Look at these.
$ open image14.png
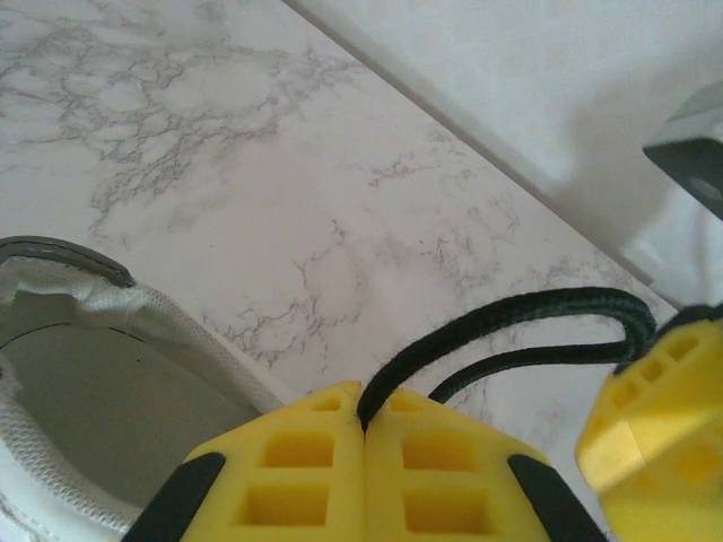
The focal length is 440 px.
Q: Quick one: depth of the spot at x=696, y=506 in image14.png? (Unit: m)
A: 0.103
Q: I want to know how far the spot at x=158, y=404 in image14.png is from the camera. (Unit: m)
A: 0.153
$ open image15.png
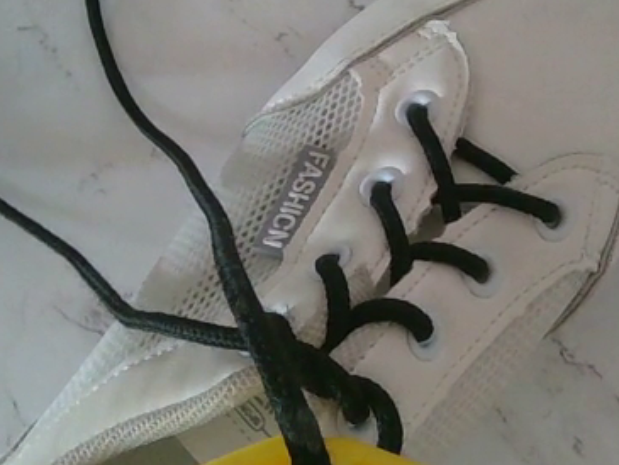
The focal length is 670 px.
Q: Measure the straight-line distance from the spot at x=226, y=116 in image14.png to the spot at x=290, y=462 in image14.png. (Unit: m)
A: 0.285
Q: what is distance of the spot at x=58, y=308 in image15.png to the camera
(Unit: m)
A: 0.194
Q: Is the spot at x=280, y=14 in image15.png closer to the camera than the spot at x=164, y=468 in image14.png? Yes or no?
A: no
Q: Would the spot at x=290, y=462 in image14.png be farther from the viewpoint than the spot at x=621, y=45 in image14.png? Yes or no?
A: no
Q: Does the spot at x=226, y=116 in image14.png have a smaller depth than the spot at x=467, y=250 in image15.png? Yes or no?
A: no
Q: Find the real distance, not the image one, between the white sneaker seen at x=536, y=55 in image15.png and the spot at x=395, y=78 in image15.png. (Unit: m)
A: 0.032
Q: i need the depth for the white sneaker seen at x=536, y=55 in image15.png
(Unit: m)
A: 0.146
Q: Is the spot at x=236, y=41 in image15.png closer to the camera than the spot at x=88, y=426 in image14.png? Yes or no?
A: no
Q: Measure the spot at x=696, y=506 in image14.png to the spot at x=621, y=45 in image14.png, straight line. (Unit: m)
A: 0.473
